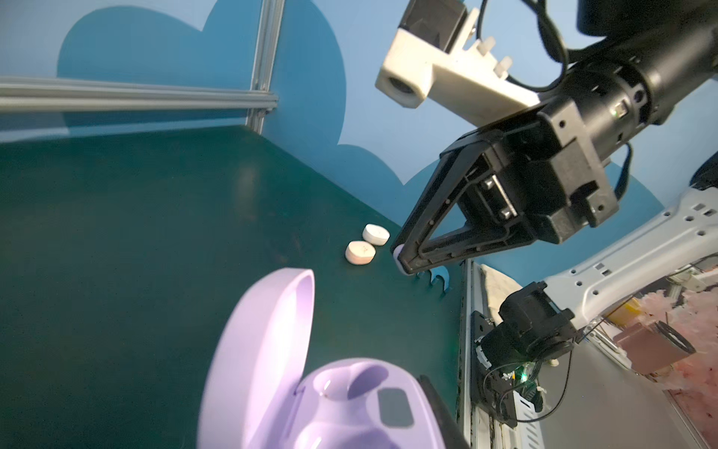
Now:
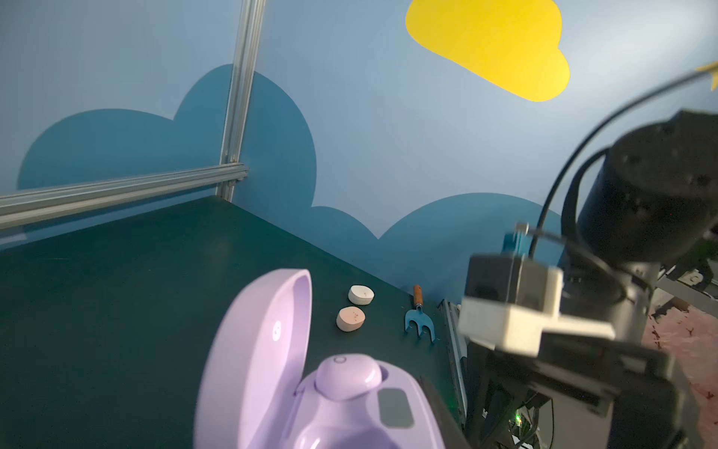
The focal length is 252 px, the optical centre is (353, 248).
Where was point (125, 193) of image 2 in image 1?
[155, 100]
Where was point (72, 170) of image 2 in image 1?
[107, 70]
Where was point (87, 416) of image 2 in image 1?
[104, 278]
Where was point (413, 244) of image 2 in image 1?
hidden
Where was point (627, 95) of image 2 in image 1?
out of view
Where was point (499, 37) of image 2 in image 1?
out of view
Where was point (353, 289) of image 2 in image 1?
[369, 227]
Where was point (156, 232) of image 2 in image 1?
[185, 147]
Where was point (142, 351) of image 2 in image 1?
[158, 239]
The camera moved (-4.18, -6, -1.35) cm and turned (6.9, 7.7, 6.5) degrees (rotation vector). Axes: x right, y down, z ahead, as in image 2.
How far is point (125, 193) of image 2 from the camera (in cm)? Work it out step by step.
In image 1: (155, 100)
Lens distortion: small, but non-square pixels can throw off triangulation
Estimated depth ≈ 43.3 cm
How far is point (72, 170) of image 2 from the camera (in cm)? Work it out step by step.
In image 1: (107, 70)
Lens distortion: small, but non-square pixels can throw off triangulation
Estimated depth ≈ 39.4 cm
